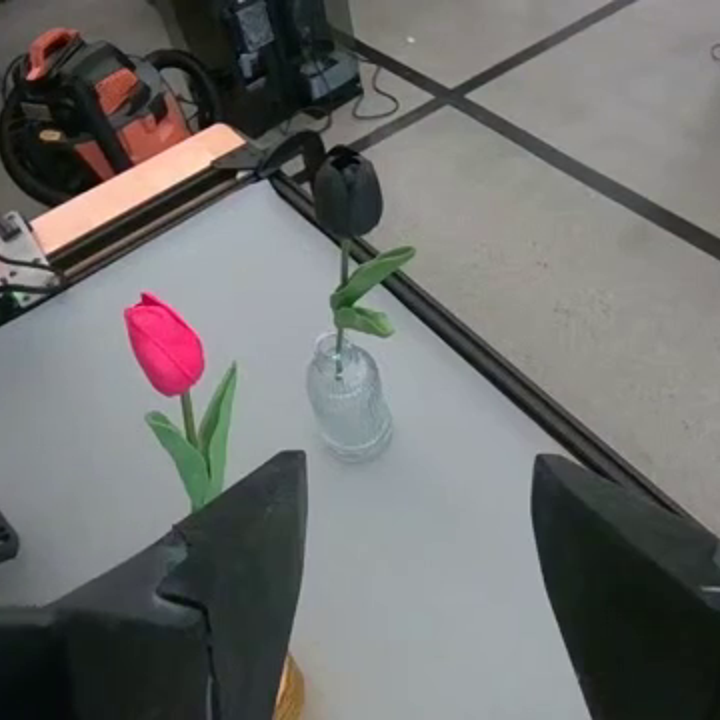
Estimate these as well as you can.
Which side should I shove the long leaf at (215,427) from, right or left, so it slides out of the frame across the closer side edge? -> Right.
To get rid of the long leaf with a single half-width crop, which side should I cut away, left or right? -> Left.
